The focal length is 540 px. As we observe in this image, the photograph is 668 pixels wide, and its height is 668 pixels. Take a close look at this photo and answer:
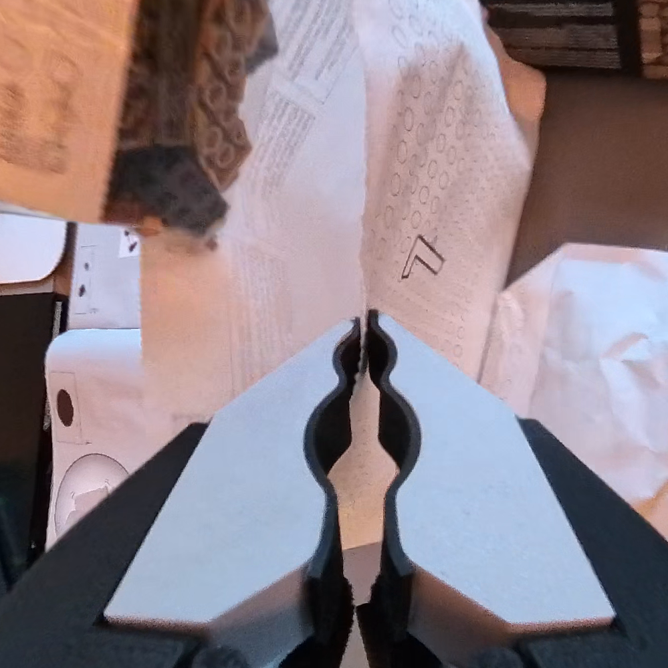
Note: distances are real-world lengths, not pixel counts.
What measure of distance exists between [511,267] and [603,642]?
0.791 feet

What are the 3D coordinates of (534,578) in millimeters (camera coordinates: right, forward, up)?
(26, 65, -31)

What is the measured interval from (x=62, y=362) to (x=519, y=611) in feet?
1.373

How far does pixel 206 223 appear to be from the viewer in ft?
0.491

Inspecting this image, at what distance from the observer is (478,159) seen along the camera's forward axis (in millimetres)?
213

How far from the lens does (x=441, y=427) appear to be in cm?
9.2

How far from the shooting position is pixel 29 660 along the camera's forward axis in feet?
0.200

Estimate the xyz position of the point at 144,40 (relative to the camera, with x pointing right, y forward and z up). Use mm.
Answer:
(-41, 126, 64)

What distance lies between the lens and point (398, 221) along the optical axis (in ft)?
0.592

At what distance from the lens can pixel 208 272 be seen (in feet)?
0.502

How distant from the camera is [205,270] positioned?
153mm

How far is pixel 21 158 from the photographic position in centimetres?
12.6
